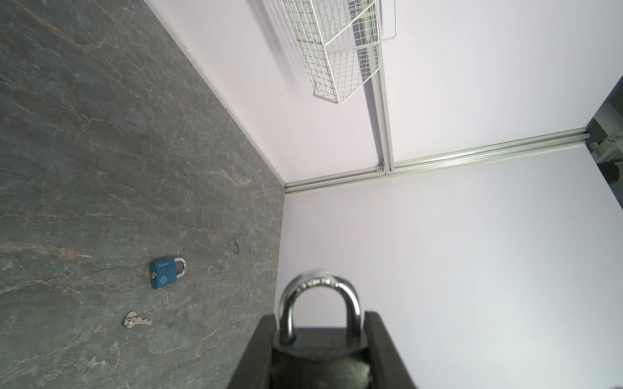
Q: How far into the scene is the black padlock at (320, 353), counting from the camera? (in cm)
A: About 7.7 cm
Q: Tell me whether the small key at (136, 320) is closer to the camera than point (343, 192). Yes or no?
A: Yes
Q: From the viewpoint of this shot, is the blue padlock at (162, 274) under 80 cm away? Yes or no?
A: Yes
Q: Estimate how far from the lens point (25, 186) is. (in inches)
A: About 10.3 in
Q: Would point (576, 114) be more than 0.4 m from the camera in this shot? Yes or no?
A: Yes
